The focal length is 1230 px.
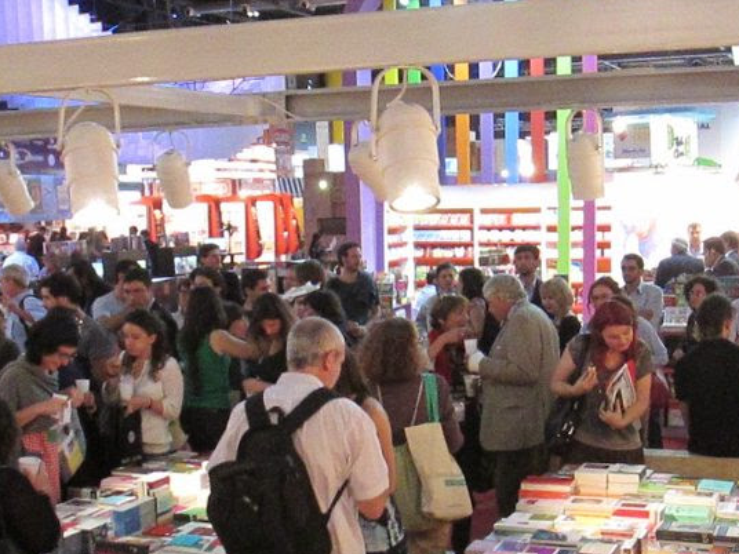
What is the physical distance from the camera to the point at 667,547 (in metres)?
4.37

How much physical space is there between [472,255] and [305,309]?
10825 mm

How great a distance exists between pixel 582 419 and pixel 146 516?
211 cm

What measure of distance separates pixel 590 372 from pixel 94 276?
18.0 ft

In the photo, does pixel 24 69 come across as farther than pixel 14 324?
No

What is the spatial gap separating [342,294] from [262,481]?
534 centimetres

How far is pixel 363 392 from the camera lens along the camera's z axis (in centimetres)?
438

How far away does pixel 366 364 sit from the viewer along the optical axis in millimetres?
5214

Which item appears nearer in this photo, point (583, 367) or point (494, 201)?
point (583, 367)

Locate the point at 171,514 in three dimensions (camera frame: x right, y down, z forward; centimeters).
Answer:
(-80, 96, 491)

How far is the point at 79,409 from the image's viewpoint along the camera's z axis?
6.17 m

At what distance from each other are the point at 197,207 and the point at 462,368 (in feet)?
57.9

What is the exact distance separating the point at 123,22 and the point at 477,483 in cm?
1516

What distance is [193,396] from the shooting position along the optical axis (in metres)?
6.66

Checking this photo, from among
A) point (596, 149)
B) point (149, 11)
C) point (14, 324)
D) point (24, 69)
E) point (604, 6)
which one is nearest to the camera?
point (604, 6)

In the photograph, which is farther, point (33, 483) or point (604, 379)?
point (604, 379)

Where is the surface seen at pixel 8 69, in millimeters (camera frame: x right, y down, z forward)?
(-1004, -575, 3461)

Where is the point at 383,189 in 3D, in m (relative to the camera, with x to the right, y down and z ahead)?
(0.04, -0.24, 3.50)

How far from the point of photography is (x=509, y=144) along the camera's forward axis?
16255 mm

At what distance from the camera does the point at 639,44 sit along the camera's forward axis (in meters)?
2.85

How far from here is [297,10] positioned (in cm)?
2163

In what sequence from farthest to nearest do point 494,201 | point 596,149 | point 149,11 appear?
point 149,11
point 494,201
point 596,149

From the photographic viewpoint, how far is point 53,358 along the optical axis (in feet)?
17.2
